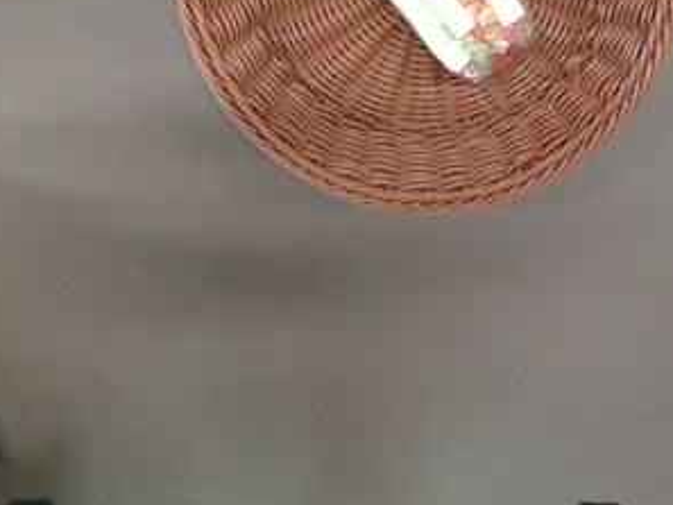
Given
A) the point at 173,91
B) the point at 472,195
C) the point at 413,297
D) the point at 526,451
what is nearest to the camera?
the point at 472,195

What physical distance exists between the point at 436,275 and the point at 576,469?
0.655 ft

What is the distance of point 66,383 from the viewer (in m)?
0.679

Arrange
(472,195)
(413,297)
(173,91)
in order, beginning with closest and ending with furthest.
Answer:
(472,195) → (173,91) → (413,297)

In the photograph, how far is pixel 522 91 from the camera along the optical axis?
0.557 metres

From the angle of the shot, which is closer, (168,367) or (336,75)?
(336,75)

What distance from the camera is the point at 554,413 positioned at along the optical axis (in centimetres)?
65.9

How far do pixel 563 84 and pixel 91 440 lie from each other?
444mm

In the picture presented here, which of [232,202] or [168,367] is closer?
[232,202]

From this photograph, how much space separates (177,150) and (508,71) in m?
0.227

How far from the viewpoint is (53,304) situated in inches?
25.74

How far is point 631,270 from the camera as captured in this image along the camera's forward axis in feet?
2.003

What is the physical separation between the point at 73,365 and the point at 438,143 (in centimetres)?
32.2

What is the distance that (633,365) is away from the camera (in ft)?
2.095

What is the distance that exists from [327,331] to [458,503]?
0.183 metres

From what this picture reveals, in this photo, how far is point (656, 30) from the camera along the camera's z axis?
1.614ft

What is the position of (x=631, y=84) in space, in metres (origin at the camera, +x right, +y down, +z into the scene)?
(0.174, -0.099, 0.505)

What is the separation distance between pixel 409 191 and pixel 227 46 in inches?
5.55

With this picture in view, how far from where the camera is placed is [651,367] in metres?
0.638

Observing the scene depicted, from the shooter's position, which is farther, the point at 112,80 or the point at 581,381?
the point at 581,381

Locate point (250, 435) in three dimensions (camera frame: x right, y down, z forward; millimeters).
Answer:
(-65, 141, 686)

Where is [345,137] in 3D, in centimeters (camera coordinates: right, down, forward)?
(0.7, -7.4, 56.3)

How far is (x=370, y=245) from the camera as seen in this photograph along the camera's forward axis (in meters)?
0.618
